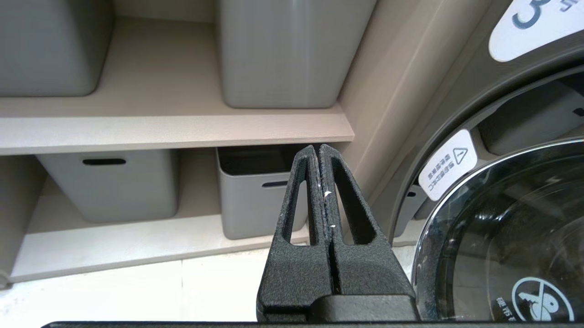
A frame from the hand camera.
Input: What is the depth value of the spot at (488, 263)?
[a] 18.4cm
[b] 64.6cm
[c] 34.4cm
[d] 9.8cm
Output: c
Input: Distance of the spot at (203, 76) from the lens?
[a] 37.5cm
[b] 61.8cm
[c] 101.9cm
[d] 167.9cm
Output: b
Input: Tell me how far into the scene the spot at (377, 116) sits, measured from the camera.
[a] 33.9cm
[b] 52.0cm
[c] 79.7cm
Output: b
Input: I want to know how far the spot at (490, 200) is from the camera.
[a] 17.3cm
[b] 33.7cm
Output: b
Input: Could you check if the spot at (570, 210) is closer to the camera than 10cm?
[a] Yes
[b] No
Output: b
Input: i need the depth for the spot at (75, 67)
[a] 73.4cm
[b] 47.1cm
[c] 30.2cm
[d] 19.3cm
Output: b
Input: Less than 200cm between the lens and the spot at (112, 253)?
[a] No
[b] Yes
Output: b
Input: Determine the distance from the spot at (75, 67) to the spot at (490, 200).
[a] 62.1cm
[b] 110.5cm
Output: a
